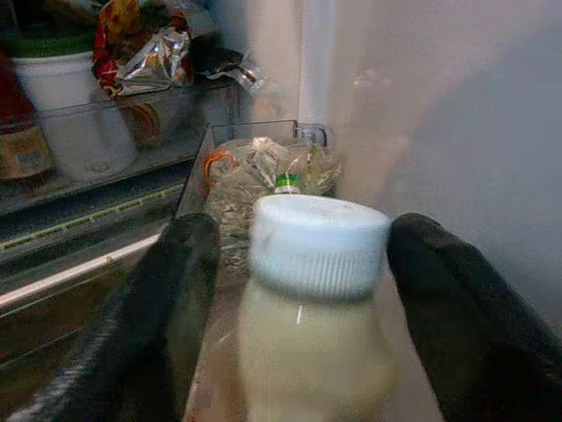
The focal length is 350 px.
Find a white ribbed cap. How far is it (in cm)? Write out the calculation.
Position in the image: (315, 255)
Endpoints: (252, 236), (383, 258)
Apparent span = √((383 − 252)² + (258 − 236)²) = 133 px
Actual span ≈ 3.4 cm
Depth = focal length × actual span ÷ apparent span = 350 × 3.4 ÷ 133 = 8.9 cm
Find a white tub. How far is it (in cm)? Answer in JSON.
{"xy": [75, 118], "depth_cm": 40.5}
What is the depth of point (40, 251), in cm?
38.2
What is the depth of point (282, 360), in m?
0.081
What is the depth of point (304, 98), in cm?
38.7
